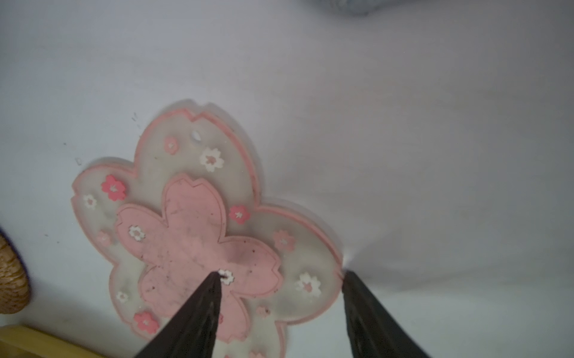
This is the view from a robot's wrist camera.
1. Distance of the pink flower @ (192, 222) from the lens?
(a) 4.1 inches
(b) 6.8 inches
(a) 4.1 inches
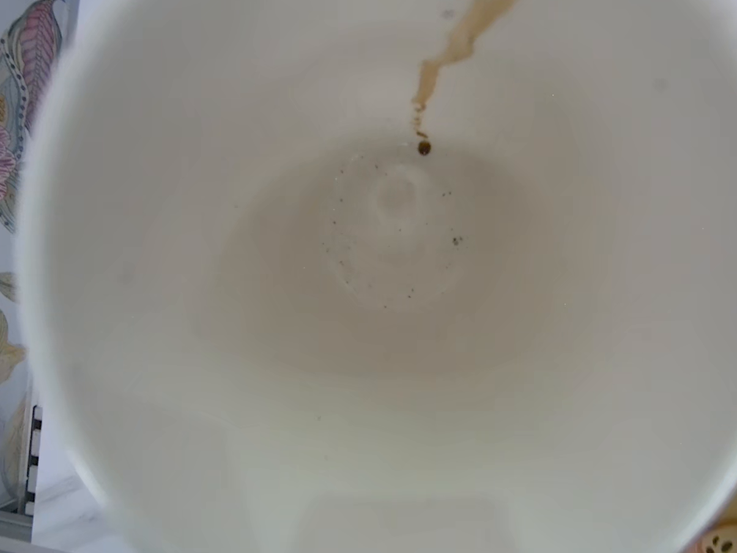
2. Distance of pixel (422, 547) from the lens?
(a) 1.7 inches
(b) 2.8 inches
(b) 2.8 inches
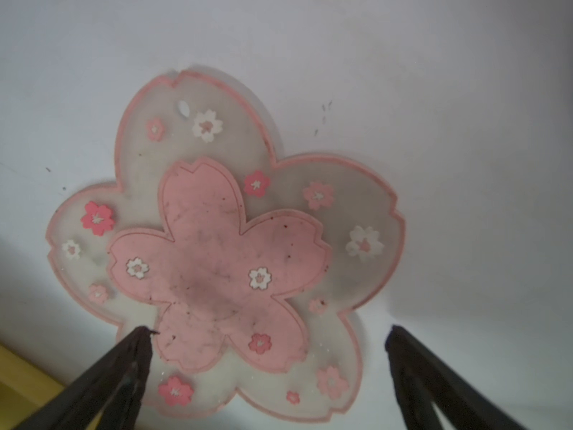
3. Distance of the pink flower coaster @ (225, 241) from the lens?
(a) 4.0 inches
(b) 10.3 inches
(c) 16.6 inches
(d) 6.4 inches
(a) 4.0 inches
